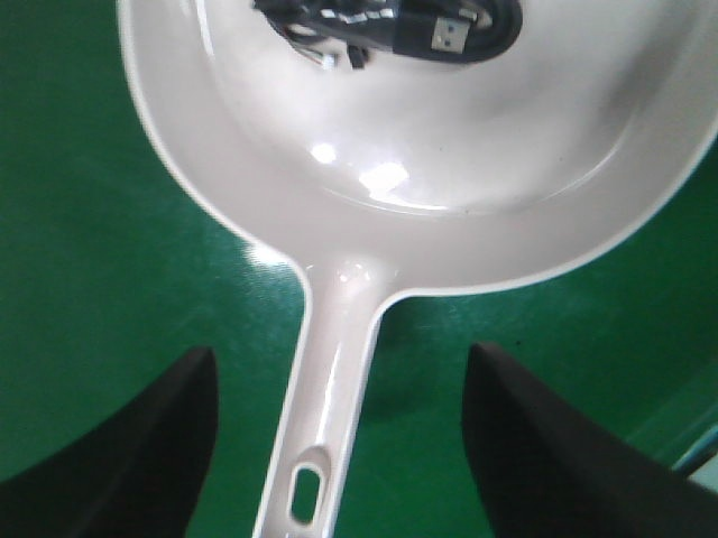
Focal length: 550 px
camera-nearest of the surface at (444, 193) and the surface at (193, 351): The surface at (193, 351).
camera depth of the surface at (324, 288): 21.5 cm.
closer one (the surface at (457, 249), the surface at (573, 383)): The surface at (457, 249).
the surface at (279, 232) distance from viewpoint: 22.1 cm.
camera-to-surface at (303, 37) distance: 24.5 cm.
